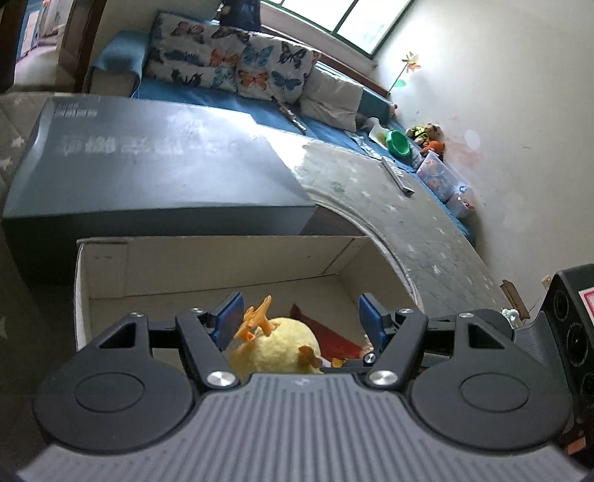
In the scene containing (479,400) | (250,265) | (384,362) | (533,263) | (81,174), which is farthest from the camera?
(533,263)

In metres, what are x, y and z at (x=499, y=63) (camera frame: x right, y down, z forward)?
(1.894, -1.635, 1.761)

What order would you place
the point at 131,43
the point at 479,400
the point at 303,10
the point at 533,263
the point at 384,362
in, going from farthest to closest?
1. the point at 303,10
2. the point at 533,263
3. the point at 131,43
4. the point at 384,362
5. the point at 479,400

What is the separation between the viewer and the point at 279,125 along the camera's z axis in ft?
4.86

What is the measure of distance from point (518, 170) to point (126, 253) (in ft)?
8.51

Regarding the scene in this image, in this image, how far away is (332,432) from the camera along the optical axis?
0.145ft

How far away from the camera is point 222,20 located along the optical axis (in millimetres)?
1339

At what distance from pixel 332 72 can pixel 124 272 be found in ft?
7.77

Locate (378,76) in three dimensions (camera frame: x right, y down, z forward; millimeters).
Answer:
(909, -1881, 2846)

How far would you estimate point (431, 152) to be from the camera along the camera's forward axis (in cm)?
217.2

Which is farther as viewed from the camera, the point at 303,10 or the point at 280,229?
the point at 303,10

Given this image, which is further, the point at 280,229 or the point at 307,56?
the point at 307,56

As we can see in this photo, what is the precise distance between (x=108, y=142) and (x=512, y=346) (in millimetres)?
291

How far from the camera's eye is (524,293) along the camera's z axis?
5.648 feet

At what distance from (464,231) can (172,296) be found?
223.2 cm

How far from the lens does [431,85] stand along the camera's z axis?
2.37 metres

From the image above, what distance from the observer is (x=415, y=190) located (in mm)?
797

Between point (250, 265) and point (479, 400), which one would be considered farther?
point (250, 265)

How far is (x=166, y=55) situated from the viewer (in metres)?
1.20

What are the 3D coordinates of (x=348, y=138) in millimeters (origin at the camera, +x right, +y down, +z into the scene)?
(345, -716, 2001)

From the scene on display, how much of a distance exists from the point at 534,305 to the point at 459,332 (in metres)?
2.51

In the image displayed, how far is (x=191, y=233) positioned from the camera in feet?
0.69

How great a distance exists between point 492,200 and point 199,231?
250.2 cm
